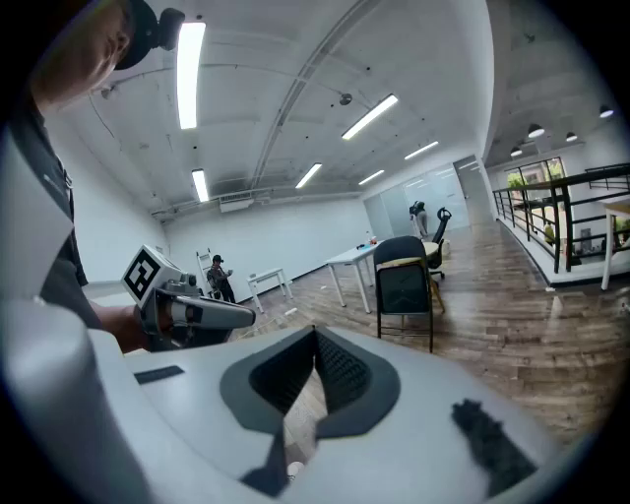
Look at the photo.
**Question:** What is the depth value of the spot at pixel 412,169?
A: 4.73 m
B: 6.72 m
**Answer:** A

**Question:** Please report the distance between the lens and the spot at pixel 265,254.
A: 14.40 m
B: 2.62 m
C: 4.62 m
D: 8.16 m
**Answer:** C

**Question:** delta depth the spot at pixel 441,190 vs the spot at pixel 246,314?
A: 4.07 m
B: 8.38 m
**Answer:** A

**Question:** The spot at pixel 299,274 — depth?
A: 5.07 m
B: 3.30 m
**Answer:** A

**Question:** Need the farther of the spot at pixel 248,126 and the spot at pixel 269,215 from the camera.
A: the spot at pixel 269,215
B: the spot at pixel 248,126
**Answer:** A

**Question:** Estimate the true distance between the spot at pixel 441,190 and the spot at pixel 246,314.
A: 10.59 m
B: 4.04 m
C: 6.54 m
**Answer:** C

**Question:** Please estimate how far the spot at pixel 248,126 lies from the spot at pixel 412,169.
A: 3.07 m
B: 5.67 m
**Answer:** B

